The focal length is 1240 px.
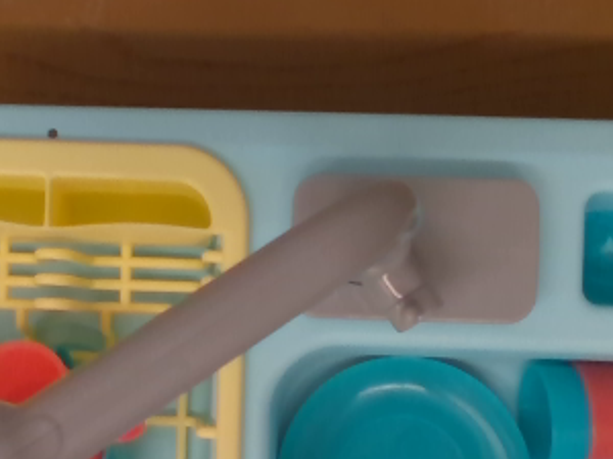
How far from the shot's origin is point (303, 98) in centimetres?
55.0

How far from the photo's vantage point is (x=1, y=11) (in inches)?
21.76

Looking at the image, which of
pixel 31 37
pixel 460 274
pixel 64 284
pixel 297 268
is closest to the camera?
pixel 297 268

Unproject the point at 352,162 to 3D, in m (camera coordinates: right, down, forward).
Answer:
(0.016, -0.024, 0.444)

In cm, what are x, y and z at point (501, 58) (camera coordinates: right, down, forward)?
(8.4, -7.3, 55.5)

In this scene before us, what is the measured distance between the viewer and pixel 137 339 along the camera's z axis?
0.841 ft

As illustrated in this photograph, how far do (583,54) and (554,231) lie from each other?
0.465 ft

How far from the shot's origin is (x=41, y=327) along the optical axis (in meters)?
0.487

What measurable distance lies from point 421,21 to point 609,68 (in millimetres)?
83

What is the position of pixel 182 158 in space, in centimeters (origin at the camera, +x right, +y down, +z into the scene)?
(-4.3, -2.5, 43.6)

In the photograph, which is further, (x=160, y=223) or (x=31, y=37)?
(x=31, y=37)

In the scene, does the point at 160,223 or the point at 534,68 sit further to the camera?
the point at 534,68

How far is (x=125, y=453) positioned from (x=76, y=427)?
0.793 ft

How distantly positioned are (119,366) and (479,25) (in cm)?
34.5

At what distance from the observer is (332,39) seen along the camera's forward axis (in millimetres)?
554

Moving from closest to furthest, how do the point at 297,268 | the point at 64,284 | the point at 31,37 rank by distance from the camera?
the point at 297,268 → the point at 64,284 → the point at 31,37

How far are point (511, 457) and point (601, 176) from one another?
0.113 metres

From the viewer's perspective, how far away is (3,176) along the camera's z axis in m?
0.437

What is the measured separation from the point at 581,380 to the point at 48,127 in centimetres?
21.5

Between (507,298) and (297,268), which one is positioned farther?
(507,298)

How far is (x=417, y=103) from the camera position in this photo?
55.2cm

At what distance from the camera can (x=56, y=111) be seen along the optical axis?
449 mm

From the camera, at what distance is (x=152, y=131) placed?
0.446m
